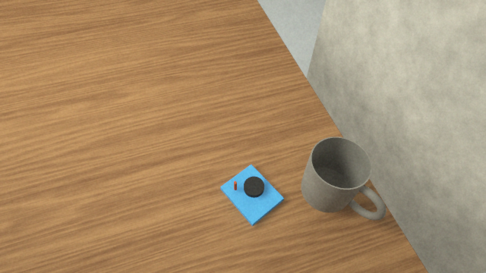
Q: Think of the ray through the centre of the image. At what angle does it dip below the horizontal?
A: 55°
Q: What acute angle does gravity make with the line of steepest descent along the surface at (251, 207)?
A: 90°
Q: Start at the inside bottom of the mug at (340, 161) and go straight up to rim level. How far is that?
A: 7.6 centimetres
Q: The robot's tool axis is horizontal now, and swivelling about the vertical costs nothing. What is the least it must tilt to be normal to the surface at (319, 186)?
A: 0°
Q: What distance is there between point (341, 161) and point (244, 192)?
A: 14.2 centimetres
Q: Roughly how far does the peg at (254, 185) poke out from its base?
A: 0.8 centimetres
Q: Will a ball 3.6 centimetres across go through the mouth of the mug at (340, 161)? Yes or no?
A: yes
